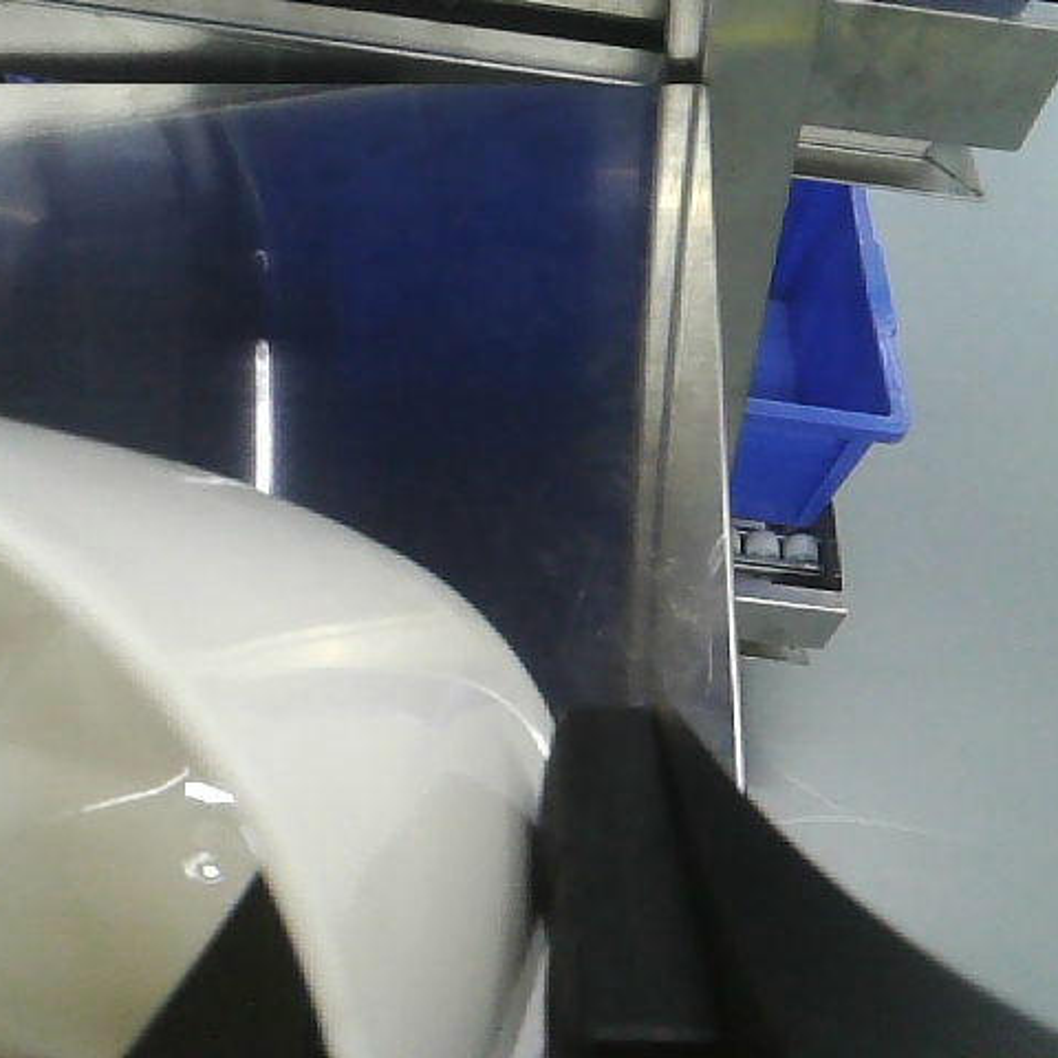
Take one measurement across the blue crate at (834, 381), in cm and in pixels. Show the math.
Physical span ≈ 27.5 cm
Endpoints: (806, 524), (868, 215)
Span in the image = sqrt((868 - 806)^2 + (524 - 215)^2) = 315 px
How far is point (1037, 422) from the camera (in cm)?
117.4
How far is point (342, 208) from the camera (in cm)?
43.4
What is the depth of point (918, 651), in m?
1.058
